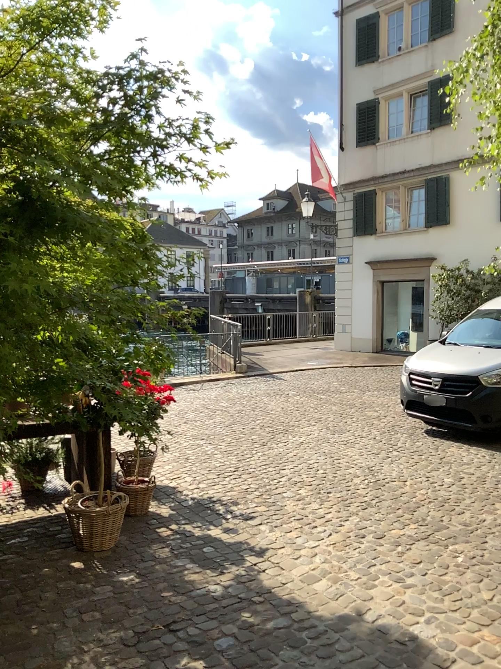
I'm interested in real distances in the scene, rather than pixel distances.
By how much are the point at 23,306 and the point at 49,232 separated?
1.24ft

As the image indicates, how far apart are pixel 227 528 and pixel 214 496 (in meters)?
0.74

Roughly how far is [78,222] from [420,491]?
372 cm

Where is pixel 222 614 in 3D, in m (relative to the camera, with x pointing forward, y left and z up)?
(2.79, 0.15, -1.41)

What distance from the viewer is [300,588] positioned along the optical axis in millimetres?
3072

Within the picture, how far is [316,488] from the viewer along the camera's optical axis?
190 inches

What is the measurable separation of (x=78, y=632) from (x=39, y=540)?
1281mm

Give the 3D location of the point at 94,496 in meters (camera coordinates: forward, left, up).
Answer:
(3.98, 1.13, -1.18)

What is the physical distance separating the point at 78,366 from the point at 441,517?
2892 mm

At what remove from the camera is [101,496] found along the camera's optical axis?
3.92m

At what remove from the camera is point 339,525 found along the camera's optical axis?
156 inches

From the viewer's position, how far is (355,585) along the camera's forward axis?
3072 mm

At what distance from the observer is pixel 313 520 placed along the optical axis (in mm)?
4102

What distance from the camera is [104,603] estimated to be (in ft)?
9.55

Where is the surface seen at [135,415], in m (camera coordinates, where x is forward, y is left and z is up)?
(2.80, 0.58, -0.42)

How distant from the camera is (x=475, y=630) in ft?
8.58

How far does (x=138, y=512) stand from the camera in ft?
14.0
